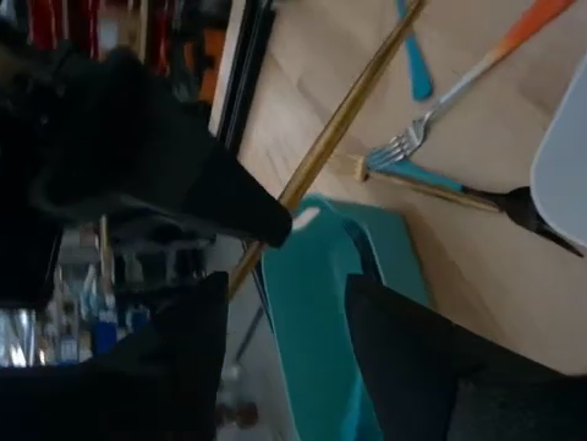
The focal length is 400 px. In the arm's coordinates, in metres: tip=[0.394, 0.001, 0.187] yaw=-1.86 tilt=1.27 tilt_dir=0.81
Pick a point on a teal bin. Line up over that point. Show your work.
Teal bin: pixel (308, 267)
Where the gripper would land: right of the image
Error right in the image ≈ -0.284 m
Error up in the image ≈ 0.004 m
Image right, in the arm's axes = (cos(yaw), sin(yaw)) = (cos(-1.86), sin(-1.86)) = (-0.285, -0.958)
Image up, in the arm's axes = (-sin(yaw), cos(yaw)) = (0.958, -0.285)
Move = error right · image right + error up · image up = -0.284 · (-0.285, -0.958) + 0.004 · (0.958, -0.285) = (0.085, 0.271) m
Target = tip + move = (0.394, 0.001) + (0.085, 0.271) = (0.479, 0.272) m
Length of the move = √(0.085² + 0.271²) = 0.284 m
Lined up before moving (within 0.02 m)? 0.284 ≥ 0.02, so no
